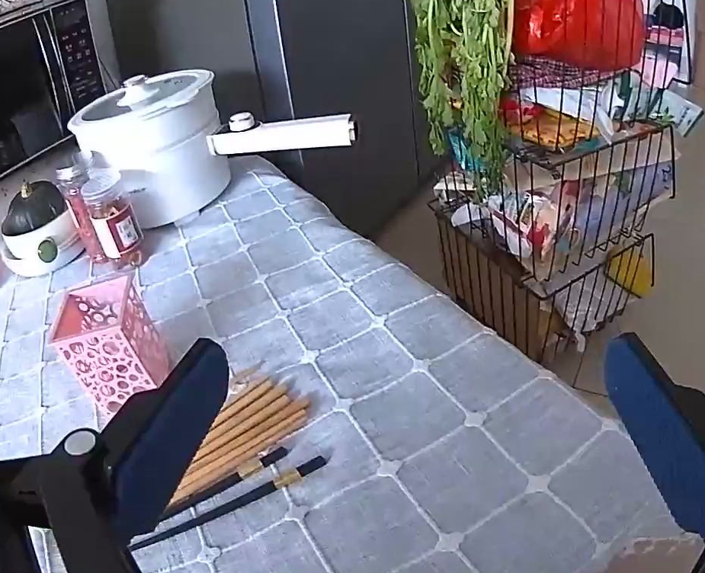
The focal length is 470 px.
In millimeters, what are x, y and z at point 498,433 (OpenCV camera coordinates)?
(100, 108, 314)

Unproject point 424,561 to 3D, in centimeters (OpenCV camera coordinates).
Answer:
(3.7, 17.2, 25.2)

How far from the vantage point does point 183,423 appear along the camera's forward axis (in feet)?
0.309

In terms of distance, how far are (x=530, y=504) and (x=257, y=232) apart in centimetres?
45.3

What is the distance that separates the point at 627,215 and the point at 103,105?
2.600 ft

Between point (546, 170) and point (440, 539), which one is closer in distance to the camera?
point (440, 539)

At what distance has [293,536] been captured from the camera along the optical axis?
28.1 centimetres

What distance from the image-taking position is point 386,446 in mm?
327

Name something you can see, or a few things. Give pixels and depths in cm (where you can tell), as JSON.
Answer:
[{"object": "black chopsticks", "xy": [245, 498], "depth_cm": 31.1}, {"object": "wire rack", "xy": [571, 197]}, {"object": "holder", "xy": [106, 338], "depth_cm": 33.8}, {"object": "bamboo chopsticks", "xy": [258, 414], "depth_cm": 37.0}]

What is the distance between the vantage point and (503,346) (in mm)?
380

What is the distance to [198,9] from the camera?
0.726 m

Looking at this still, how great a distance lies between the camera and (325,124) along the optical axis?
1.904 ft

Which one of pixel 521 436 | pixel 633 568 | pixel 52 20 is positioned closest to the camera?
pixel 633 568

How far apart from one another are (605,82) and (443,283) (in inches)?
21.02

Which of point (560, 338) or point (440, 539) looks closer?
point (440, 539)

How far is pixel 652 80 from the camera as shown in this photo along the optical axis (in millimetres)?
455

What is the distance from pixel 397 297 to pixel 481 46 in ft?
0.838

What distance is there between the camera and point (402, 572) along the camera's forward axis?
0.819 ft
